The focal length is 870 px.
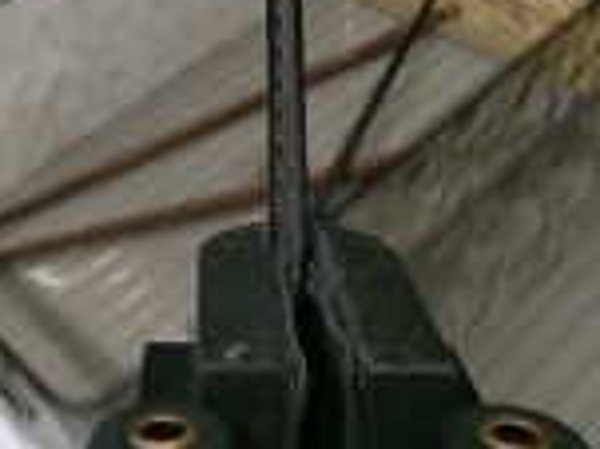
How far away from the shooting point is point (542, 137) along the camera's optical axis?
0.23 meters

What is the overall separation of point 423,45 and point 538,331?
0.499 ft

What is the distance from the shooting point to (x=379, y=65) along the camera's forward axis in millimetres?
372

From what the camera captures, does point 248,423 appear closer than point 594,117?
Yes

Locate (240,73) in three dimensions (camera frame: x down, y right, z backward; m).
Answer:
(-0.065, -0.026, -0.373)

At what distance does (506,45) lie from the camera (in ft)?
1.22

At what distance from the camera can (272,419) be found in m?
0.07

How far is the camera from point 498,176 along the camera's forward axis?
22.3 centimetres

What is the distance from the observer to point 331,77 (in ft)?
1.21

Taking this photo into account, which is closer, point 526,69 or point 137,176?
point 526,69

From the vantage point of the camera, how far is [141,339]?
28.0cm

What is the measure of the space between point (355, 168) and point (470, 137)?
86 mm

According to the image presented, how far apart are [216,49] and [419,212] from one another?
17.5 cm

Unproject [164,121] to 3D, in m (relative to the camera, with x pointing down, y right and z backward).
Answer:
(-0.043, -0.056, -0.353)

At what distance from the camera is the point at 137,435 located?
6.7 cm

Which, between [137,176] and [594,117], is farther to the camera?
[137,176]

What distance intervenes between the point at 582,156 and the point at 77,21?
18.4 cm
